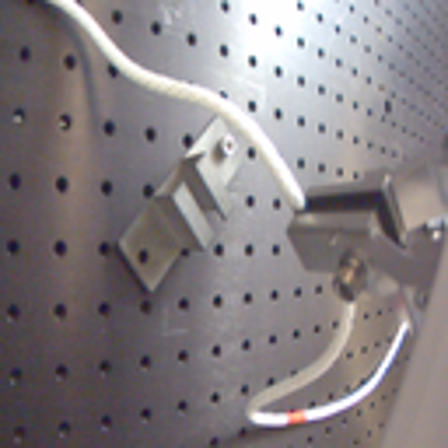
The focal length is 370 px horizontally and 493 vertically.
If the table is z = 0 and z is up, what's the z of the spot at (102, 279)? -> around 0 inches
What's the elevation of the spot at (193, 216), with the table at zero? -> around 1 inch
